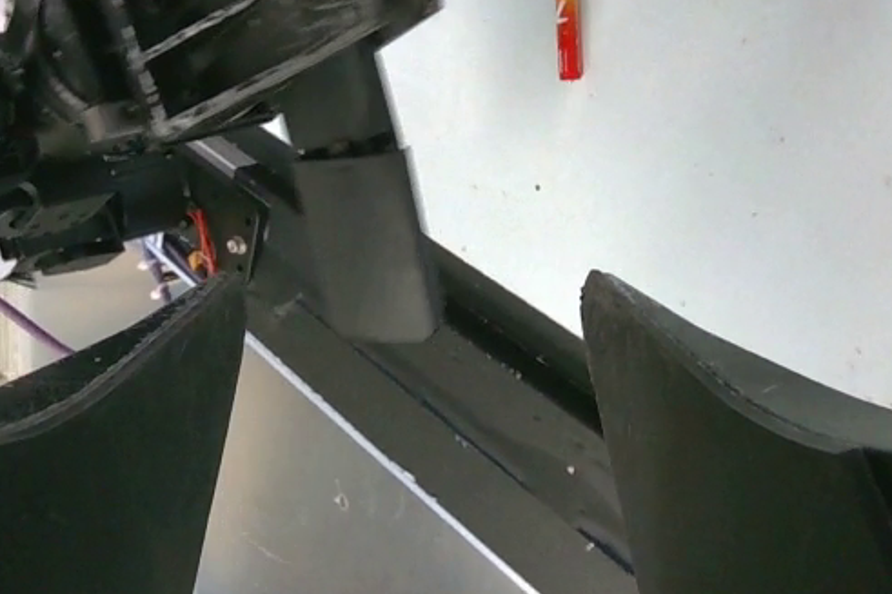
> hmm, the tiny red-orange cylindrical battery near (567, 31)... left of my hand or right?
Right
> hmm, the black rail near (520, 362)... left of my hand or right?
Right
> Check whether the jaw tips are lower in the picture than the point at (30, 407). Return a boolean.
False
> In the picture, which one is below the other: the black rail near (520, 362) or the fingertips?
The black rail near (520, 362)
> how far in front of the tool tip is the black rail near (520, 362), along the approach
About 0.100 metres
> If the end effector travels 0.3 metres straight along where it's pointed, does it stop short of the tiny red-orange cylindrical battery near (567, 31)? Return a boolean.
False
